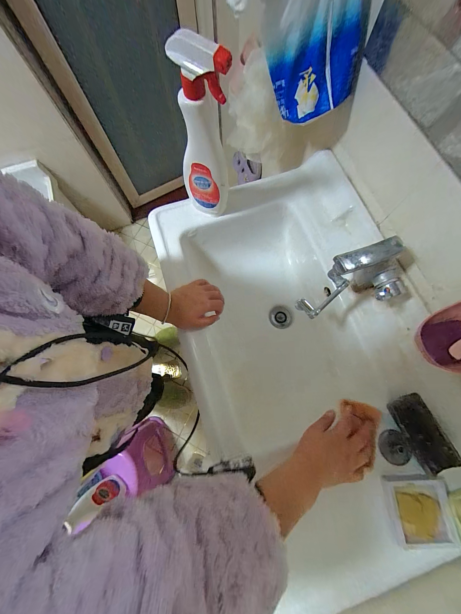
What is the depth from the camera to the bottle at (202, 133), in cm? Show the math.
Opposite edges: (193, 31), (219, 215)
True size across the line of sight ≈ 34.2 cm
Size in the image = √((219 − 193)² + (215 − 31)²) = 186 px
Focal length ≈ 220 px
Depth = focal length × true size / size in the image = 220 × 34.2 / 186 = 40.5 cm
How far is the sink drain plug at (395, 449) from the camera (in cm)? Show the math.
Opposite edges: (395, 429), (395, 466)
True size across the line of sight ≈ 6.6 cm
Size in the image = 466 − 429 = 37 px
Depth = focal length × true size / size in the image = 220 × 6.6 / 37 = 39.2 cm
